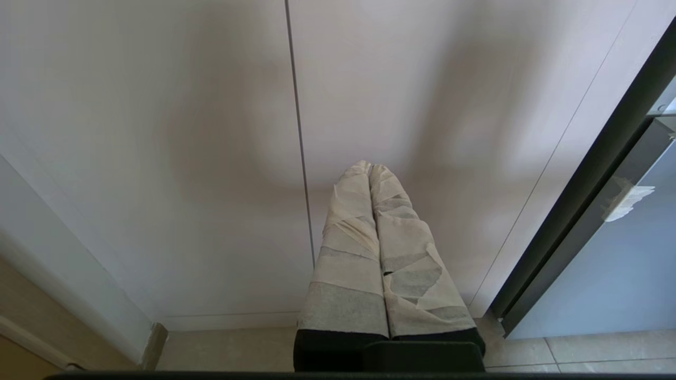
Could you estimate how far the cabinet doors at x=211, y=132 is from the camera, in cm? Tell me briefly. Measured from the camera, the cabinet doors at x=211, y=132 is 56.0 centimetres away.
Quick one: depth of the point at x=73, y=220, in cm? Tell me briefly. The distance between the lens and the point at x=73, y=220 is 67.9 centimetres.
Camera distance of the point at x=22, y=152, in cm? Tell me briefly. The range from the camera to the point at x=22, y=152 is 55.9 centimetres.
